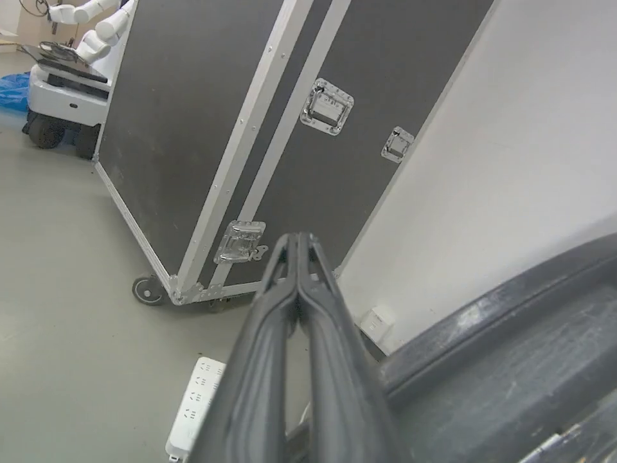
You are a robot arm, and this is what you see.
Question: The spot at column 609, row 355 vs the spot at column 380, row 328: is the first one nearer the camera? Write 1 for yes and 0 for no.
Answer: 1

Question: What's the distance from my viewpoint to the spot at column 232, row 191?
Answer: About 71.4 cm.

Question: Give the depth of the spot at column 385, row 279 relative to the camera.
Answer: About 124.9 cm.

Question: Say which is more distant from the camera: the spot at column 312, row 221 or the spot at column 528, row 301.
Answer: The spot at column 312, row 221.

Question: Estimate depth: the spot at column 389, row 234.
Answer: About 124.6 cm.

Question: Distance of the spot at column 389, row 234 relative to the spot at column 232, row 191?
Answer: About 73.3 cm.

